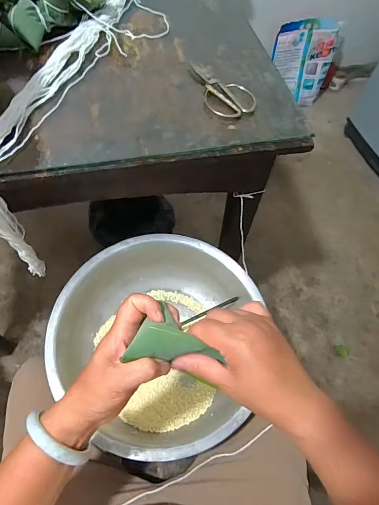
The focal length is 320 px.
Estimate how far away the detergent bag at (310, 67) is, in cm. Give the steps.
Edge pixels: (307, 18), (307, 105)
Real size ≈ 42.5 cm
Apparent size = 105 − 18 = 87 px
Distance = focal length × real size / apparent size = 320 × 42.5 / 87 = 156.3 cm
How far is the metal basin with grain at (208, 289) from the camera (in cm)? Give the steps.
Edge pixels: (153, 234), (153, 461)
Real size ≈ 40.2 cm
Apparent size = 461 − 234 = 227 px
Distance = focal length × real size / apparent size = 320 × 40.2 / 227 = 56.7 cm
